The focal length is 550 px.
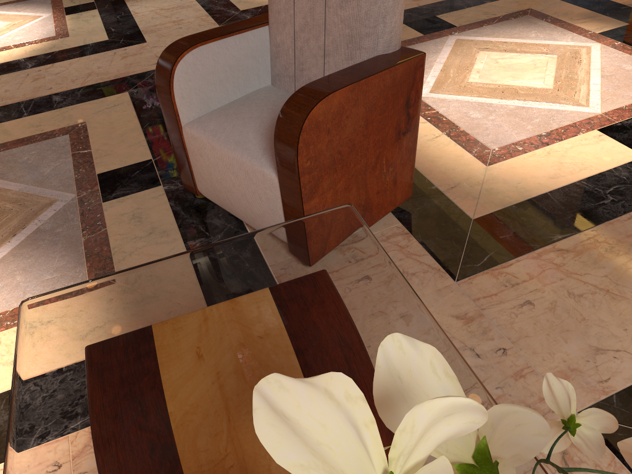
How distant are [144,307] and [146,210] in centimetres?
116

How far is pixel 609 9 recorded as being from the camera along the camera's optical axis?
11.1ft

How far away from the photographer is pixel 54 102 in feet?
9.91

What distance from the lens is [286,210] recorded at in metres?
1.65

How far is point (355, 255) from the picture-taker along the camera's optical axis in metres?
1.11

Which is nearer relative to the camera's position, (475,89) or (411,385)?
(411,385)

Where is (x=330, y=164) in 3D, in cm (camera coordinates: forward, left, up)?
(158, -4, 15)

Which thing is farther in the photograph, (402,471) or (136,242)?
(136,242)

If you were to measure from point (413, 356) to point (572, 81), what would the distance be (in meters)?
2.69

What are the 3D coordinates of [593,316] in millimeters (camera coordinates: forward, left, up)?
(1550, -786, -289)

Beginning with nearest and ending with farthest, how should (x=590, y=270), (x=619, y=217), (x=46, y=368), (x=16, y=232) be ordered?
(x=46, y=368), (x=590, y=270), (x=619, y=217), (x=16, y=232)

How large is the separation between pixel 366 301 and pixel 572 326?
0.82 metres

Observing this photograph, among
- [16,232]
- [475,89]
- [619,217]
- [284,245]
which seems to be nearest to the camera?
[284,245]

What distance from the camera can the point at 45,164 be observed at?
2.49 meters

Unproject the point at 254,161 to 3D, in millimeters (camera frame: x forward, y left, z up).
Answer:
(1688, 190, 166)

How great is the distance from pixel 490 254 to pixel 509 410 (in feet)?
4.70

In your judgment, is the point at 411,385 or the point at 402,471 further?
the point at 411,385

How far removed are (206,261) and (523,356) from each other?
0.90m

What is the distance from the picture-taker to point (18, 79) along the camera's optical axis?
333 cm

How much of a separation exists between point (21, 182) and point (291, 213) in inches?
56.3

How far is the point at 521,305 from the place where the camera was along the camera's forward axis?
5.26ft

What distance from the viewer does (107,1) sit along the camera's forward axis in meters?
4.50

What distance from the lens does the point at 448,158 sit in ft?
7.37
